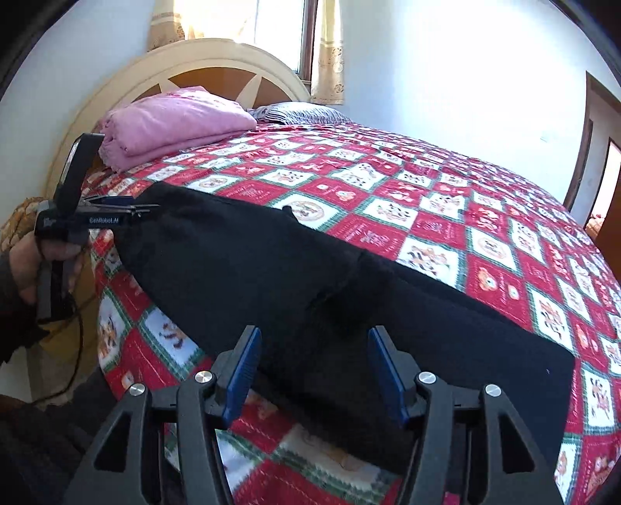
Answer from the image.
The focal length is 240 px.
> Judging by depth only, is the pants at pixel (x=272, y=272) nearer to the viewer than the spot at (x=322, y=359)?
No
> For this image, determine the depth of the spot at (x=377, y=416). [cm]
11.8 cm
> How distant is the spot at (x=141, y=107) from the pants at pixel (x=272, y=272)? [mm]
792 mm
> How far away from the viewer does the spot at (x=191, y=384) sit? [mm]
67 mm
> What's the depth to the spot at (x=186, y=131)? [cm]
59.1 cm
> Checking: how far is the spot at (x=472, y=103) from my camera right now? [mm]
1399 mm
